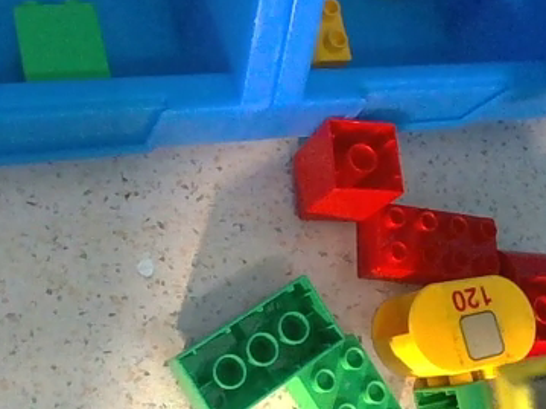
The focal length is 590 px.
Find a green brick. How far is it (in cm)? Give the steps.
Location: (61, 40)
Endpoints: (18, 44), (100, 36)
Span in the image = √((100 - 18)² + (44 - 36)²) = 82 px
Physical span ≈ 3.1 cm
Distance from the camera = focal length × physical span / span in the image = 590 × 3.1 / 82 = 22.3 cm
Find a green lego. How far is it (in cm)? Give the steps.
Location: (241, 364)
Endpoints: (236, 320), (278, 386)
Span in the image = √((278 - 236)² + (386 - 320)²) = 78 px
Physical span ≈ 3.1 cm
Distance from the camera = focal length × physical span / span in the image = 590 × 3.1 / 78 = 23.4 cm
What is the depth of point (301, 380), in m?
0.234
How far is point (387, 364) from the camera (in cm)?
26.4
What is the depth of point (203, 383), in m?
0.226
